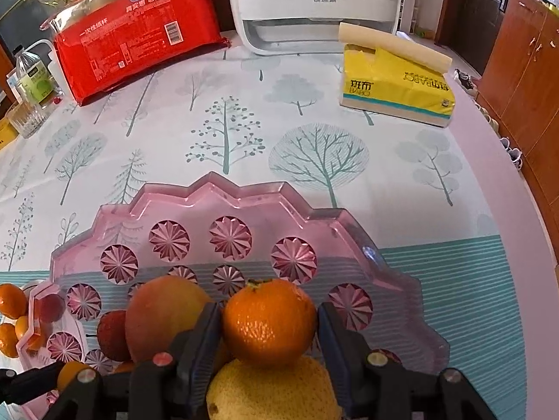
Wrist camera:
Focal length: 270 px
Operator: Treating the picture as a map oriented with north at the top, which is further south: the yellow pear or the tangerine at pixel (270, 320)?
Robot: the yellow pear
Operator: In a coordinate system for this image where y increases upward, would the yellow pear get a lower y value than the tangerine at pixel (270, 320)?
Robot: yes
